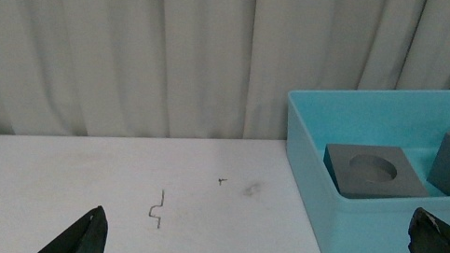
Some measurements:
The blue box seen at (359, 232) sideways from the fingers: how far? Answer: 0.129 m right
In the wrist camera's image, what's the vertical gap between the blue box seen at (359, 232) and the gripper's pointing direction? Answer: 0.193 m down
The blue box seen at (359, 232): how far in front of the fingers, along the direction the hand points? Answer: 0.184 m
